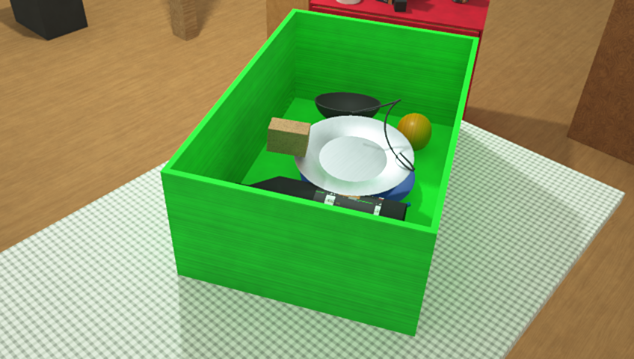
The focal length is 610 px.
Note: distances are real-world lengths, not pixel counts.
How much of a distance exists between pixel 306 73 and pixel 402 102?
0.752 ft

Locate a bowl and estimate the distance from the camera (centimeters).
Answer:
[345,104], 133.9 centimeters

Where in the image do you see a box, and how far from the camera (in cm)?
(288,137), 108.5 cm

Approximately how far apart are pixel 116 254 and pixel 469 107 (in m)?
2.17

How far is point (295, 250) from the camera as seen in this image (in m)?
0.89

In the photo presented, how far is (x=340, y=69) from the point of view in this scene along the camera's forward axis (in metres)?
1.37

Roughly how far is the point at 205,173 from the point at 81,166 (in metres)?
1.61

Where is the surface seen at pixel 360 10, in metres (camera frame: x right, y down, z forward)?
(0.171, -0.664, 2.378)

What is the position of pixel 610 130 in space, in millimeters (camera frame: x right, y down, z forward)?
(1233, -206, 2549)

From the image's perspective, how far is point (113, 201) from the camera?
114.8 cm

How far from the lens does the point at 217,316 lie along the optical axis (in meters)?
0.95

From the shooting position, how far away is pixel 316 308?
0.96m

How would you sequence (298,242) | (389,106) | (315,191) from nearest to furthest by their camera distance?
(298,242)
(315,191)
(389,106)

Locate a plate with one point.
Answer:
(355, 155)

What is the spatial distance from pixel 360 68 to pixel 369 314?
0.62 m

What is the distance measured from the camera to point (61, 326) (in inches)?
36.44

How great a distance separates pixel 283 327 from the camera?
93.6 cm

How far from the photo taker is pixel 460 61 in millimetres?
1271

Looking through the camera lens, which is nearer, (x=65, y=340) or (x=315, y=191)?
(x=65, y=340)

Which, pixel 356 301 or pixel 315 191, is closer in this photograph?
pixel 356 301
